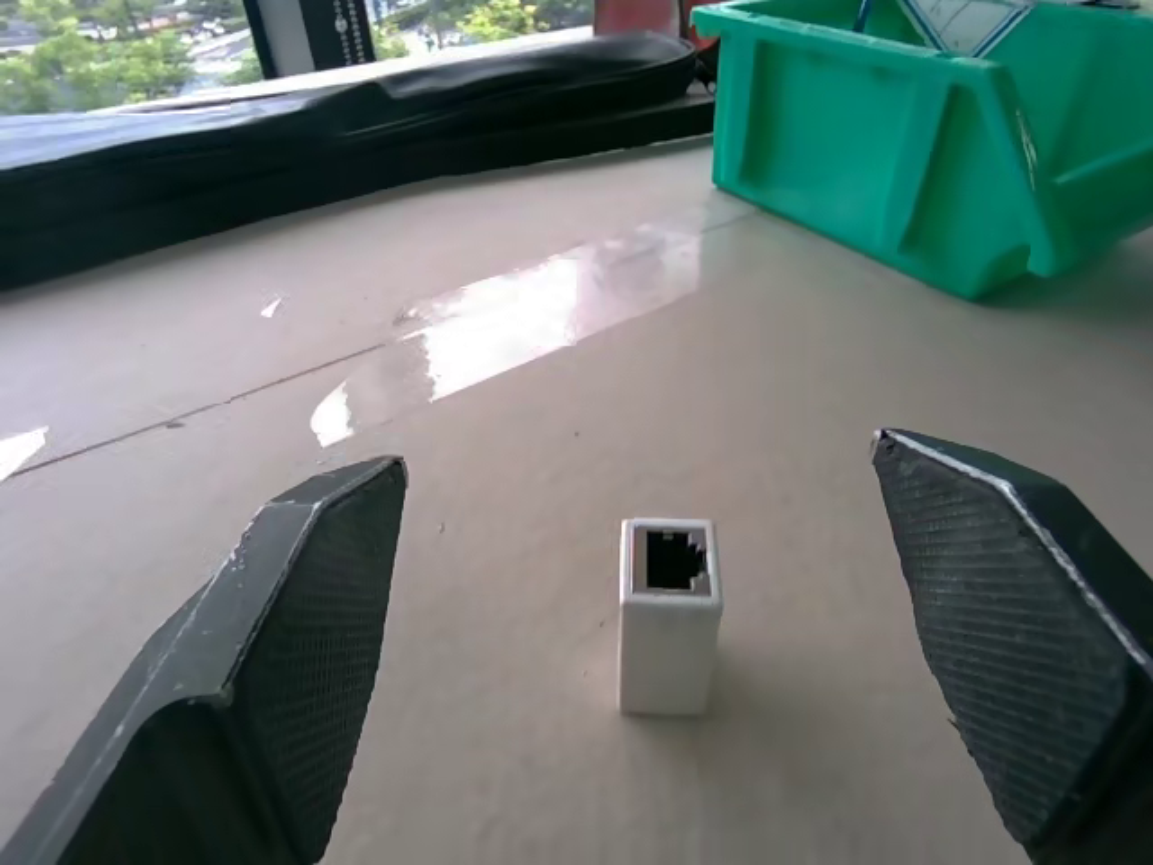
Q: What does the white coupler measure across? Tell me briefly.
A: 0.017 metres
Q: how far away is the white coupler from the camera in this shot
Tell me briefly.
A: 0.119 metres or so.
